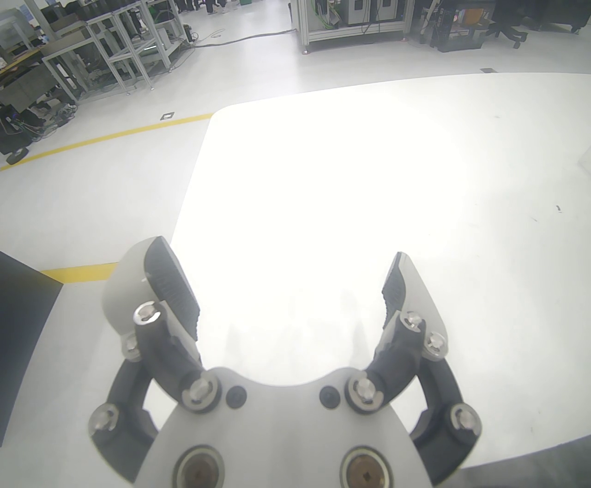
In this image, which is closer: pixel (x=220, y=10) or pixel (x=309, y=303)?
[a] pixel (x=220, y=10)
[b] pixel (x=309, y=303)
[b] pixel (x=309, y=303)
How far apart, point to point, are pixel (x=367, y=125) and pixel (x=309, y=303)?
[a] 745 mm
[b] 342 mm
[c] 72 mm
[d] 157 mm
[b] 342 mm
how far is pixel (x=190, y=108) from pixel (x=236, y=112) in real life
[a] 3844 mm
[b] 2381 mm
[b] 2381 mm
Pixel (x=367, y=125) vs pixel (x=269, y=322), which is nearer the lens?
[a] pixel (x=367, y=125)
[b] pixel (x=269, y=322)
[b] pixel (x=269, y=322)
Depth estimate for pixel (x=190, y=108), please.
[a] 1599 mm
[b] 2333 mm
[b] 2333 mm
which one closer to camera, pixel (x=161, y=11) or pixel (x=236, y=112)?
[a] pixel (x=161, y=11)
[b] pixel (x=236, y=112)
[b] pixel (x=236, y=112)
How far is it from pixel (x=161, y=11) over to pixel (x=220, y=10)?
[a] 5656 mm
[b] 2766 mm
[b] 2766 mm
